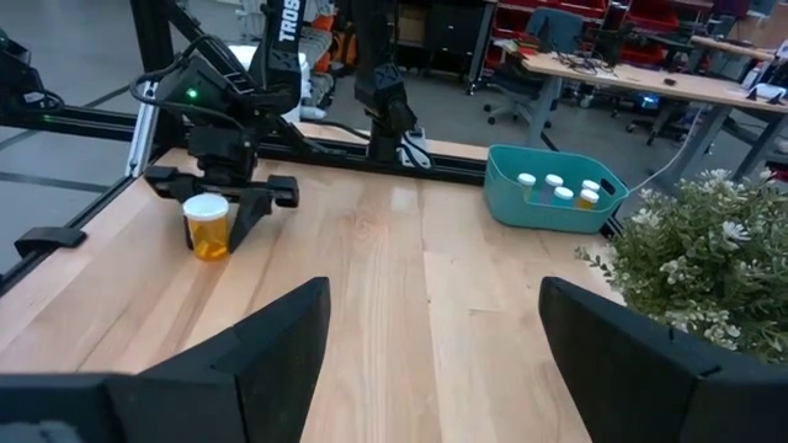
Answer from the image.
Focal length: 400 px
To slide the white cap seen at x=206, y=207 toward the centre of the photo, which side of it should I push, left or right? left
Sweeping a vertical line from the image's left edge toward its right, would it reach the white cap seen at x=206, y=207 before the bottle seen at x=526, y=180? yes
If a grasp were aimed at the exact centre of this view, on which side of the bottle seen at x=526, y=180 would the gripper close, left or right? left
